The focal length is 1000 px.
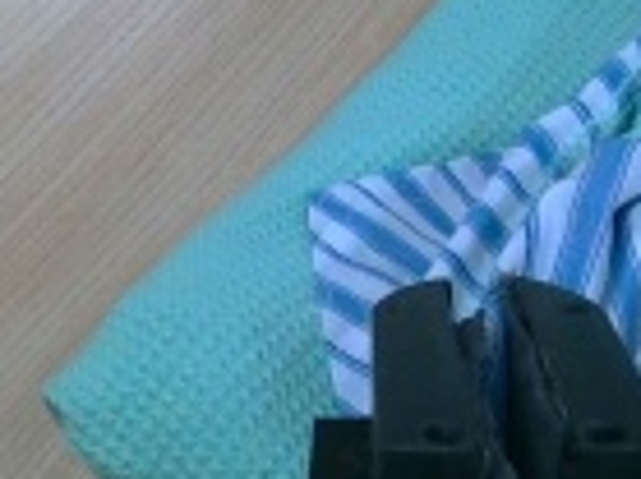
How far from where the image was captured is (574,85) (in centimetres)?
19.3

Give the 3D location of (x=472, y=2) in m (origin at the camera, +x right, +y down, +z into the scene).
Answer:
(0.031, -0.048, 0.204)

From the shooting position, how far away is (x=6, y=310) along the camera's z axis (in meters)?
0.195

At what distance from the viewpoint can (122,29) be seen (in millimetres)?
228

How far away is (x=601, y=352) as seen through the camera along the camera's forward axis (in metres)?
0.087

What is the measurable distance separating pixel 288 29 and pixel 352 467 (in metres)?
0.151

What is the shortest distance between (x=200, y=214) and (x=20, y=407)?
50 millimetres

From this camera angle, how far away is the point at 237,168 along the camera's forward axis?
205 mm

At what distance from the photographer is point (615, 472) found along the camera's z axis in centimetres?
7.4

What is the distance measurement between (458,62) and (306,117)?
3.4 centimetres

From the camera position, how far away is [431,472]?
7.6 cm

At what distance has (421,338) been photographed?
0.095m

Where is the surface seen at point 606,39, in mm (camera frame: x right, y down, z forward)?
(57, -39, 197)

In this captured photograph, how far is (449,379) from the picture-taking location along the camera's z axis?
0.086m

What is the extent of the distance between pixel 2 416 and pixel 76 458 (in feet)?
0.056

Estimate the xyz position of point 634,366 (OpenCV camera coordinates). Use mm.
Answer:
(27, 11, 84)

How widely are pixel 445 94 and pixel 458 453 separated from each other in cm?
12.6
